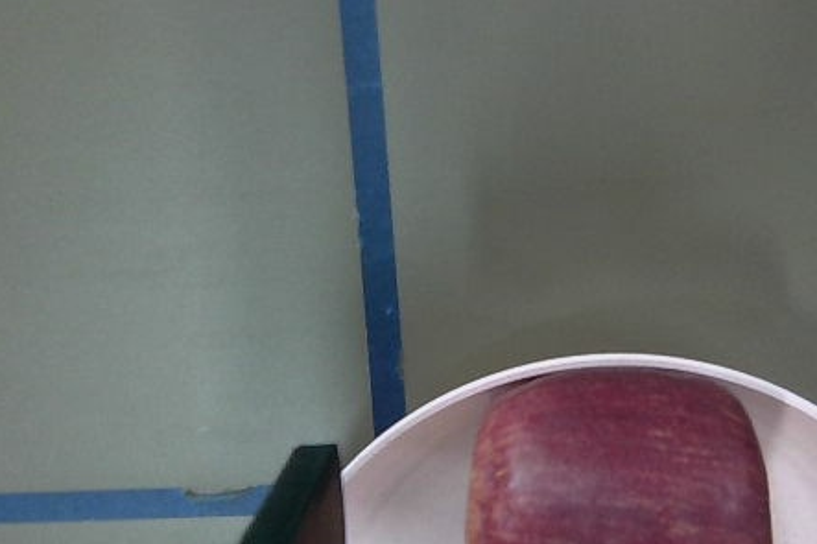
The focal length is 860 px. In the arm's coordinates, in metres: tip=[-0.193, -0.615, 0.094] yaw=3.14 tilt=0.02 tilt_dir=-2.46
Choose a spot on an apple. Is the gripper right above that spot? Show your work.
Apple: pixel (616, 532)
Where the gripper would land: (589, 401)
Error right in the picture ≈ 0.005 m
Error up in the picture ≈ -0.022 m
Picture right, in the arm's axes = (cos(yaw), sin(yaw)) = (cos(3.14), sin(3.14)) = (-1.000, 0.002)
Picture up, in the arm's axes = (-sin(yaw), cos(yaw)) = (-0.002, -1.000)
Move = error right × picture right + error up × picture up = 0.005 × (-1.000, 0.002) + (-0.022) × (-0.002, -1.000) = (-0.005, 0.022) m
Goal = tip + move = (-0.193, -0.615) + (-0.005, 0.022) = (-0.198, -0.593) m
Length of the move = √((-0.005)² + 0.022²) = 0.023 m
Lined up (within 0.02 m)? 0.023 ≥ 0.02, so no
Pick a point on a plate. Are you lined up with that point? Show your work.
Plate: pixel (799, 417)
Where the gripper would land: (589, 401)
Error right in the picture ≈ 0.057 m
Error up in the picture ≈ -0.018 m
Picture right, in the arm's axes = (cos(yaw), sin(yaw)) = (cos(3.14), sin(3.14)) = (-1.000, 0.002)
Picture up, in the arm's axes = (-sin(yaw), cos(yaw)) = (-0.002, -1.000)
Move = error right × picture right + error up × picture up = 0.057 × (-1.000, 0.002) + (-0.018) × (-0.002, -1.000) = (-0.057, 0.018) m
Goal = tip + move = (-0.193, -0.615) + (-0.057, 0.018) = (-0.250, -0.597) m
Length of the move = √((-0.057)² + 0.018²) = 0.060 m
Lined up (within 0.02 m)? 0.060 ≥ 0.02, so no
